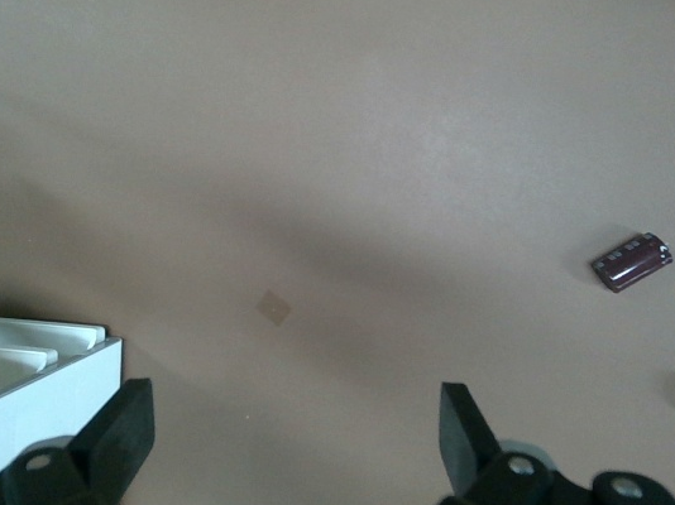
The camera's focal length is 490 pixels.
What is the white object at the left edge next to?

It is next to the black gripper finger on the left.

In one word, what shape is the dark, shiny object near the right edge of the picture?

Cylinder

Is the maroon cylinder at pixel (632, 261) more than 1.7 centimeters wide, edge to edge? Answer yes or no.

yes

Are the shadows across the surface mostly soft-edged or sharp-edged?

Mostly soft-edged

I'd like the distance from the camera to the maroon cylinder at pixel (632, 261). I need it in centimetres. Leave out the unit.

39.6

